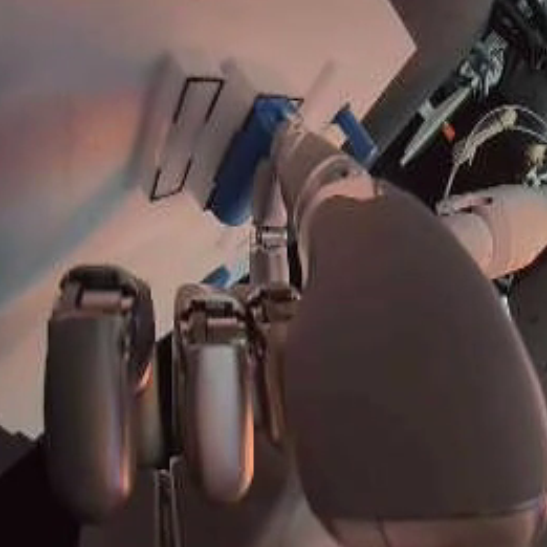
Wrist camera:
Would the spot at pixel column 221, row 107 be more than 5 cm from the camera in this shot? yes
How far is the spot at pixel column 518, row 256 from me, looking through this camera? Tell me briefly. The spot at pixel column 518, row 256 sits about 33.6 cm away.
Report the depth value at the spot at pixel column 103, row 174. Tell me briefly. Looks like 10.5 cm.
From the camera's point of view, which is nearer: the spot at pixel column 137, row 76 or the spot at pixel column 543, row 342? Tell me briefly. Pretty sure it's the spot at pixel column 137, row 76.
